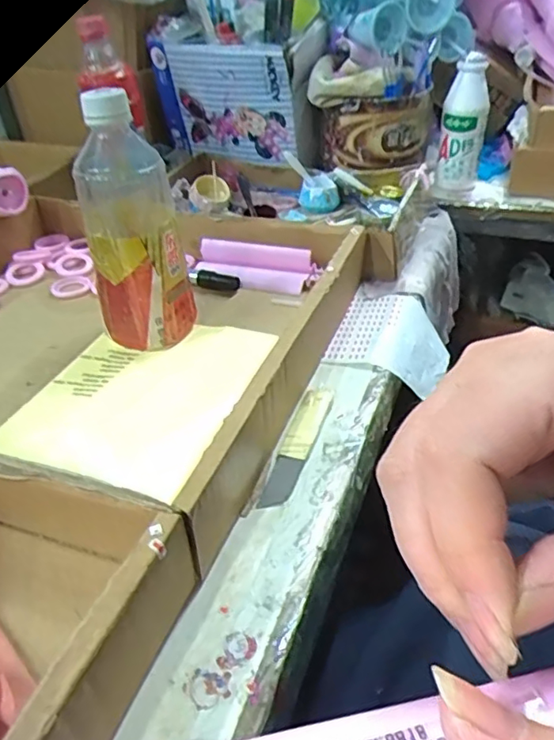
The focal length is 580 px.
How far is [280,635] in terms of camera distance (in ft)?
0.92

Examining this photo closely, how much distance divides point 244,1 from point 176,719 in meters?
0.76

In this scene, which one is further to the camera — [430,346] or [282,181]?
[282,181]

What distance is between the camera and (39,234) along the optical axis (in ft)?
2.04

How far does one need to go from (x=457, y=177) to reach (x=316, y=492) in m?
0.50

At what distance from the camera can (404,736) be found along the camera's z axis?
12.3 centimetres

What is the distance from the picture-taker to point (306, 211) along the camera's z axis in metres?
0.67

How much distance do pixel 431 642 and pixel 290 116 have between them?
1.833 feet

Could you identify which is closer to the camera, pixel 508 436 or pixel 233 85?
pixel 508 436

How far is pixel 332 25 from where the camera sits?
0.69 metres

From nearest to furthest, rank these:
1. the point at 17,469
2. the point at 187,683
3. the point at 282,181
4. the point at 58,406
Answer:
the point at 187,683 < the point at 17,469 < the point at 58,406 < the point at 282,181

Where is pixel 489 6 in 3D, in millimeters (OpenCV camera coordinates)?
(285, -487, 779)

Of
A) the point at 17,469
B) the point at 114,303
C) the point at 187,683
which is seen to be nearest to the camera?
the point at 187,683

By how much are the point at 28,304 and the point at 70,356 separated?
10.1 centimetres

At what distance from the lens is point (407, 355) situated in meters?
0.46

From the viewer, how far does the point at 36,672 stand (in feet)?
0.86

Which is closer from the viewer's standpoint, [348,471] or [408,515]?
[408,515]

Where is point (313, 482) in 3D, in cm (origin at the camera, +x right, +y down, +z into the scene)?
(2.2, 6.9, 35.7)

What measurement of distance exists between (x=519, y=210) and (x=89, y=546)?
600 mm

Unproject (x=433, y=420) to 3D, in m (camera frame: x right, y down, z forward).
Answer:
(0.040, 0.013, 0.148)

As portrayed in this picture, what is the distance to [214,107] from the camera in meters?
0.69

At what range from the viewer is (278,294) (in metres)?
0.53

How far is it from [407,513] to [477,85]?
2.138ft
